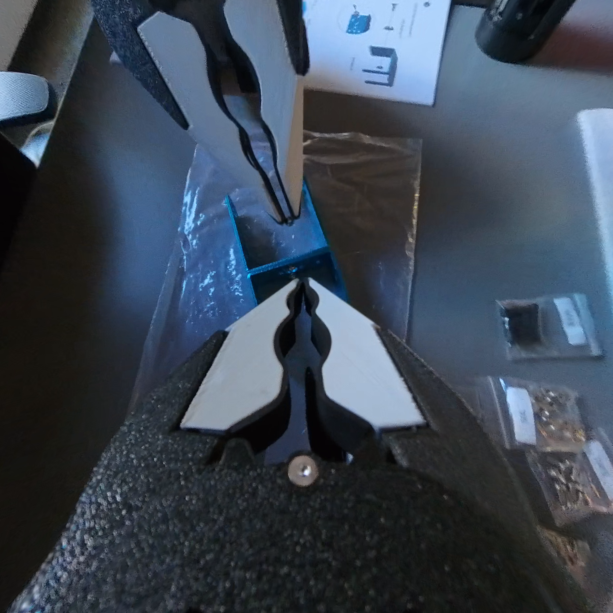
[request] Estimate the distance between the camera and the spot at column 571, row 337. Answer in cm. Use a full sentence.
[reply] From the lens, the spot at column 571, row 337 is about 16.5 centimeters away.
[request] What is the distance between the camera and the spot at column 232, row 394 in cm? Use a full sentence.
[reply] The spot at column 232, row 394 appears at a camera distance of 7.1 centimeters.
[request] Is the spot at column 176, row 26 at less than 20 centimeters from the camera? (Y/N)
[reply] Y
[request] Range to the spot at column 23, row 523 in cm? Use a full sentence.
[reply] The distance between the lens and the spot at column 23, row 523 is 16.0 centimeters.
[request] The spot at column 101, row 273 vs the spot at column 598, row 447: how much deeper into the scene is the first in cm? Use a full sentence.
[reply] Compared with the spot at column 598, row 447, the spot at column 101, row 273 is farther from the lens by 3.9 centimeters.
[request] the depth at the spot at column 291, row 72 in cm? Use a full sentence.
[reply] The spot at column 291, row 72 sits 12.0 centimeters from the camera.
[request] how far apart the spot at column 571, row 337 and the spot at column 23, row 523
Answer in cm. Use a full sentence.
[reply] The spot at column 571, row 337 and the spot at column 23, row 523 are 36.5 centimeters apart.
